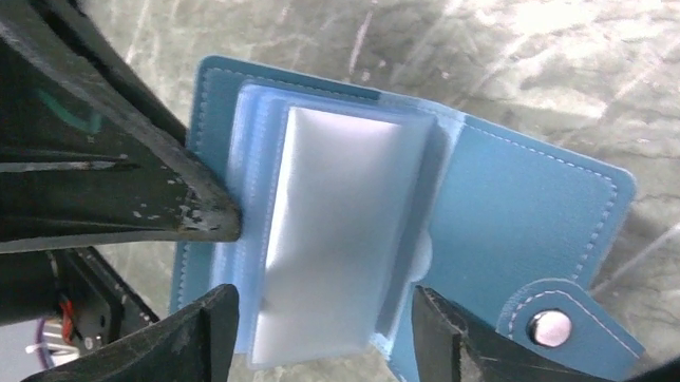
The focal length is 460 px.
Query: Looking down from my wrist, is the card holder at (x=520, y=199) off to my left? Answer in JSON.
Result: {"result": false}
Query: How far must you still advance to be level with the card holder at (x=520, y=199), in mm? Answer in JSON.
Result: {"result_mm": 9}
